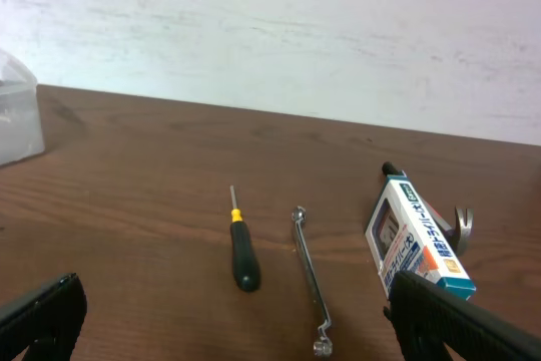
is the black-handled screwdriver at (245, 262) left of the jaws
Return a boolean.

False

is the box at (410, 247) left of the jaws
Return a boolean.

False

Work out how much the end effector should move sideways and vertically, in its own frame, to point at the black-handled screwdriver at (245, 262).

0.013 metres to the right, 0.119 metres down.

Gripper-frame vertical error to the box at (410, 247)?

0.090 metres down.

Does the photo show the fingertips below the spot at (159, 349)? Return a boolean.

False.

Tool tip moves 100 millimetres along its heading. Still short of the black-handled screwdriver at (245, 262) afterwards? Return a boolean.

True

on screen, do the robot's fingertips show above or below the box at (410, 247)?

Below.

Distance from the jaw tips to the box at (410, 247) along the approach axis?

~0.148 metres.

